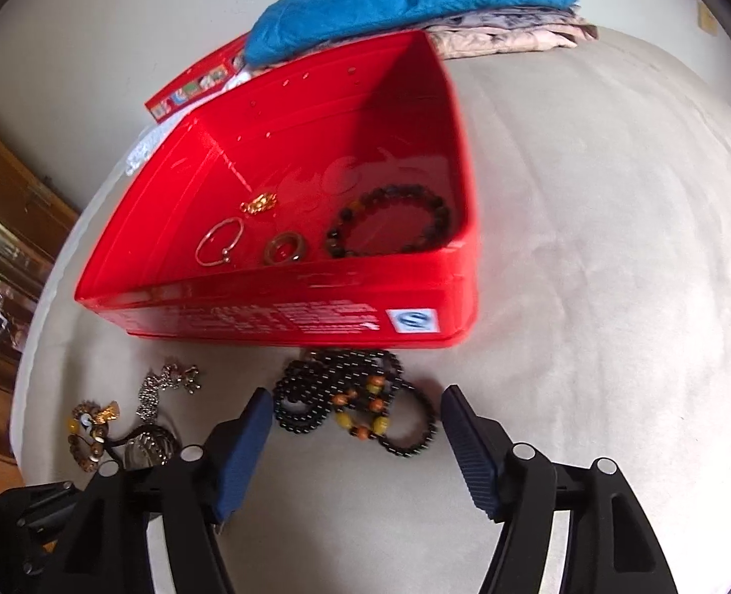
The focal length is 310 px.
Give me the depth of point <231, 407>. No need to be exact. Answer in a sentence.

It's 147 millimeters away.

How far from the camera would you say point <248, 388> is? No need to be exact. Answer in a sentence.

The camera is 149 millimeters from point <248, 388>.

Does point <235, 499> appear closer to the camera than point <478, 373> in this picture?

yes

How far does point <407, 225> lie from the point of view of this shot? No need to be exact. Answer in a sentence.

The depth is 166 millimeters.

So how far away from us is point <388, 383> in this picture? No need to be exact. Tell me briefly.

123 millimeters.

What depth would a depth sensor at the camera report for point <599, 192>? No need to be exact. Answer in a sentence.

The depth is 141 millimeters.

Point <478, 373> to point <407, 225>, how far? No need to be exact. Tell me briefly.

Around 88 millimeters.

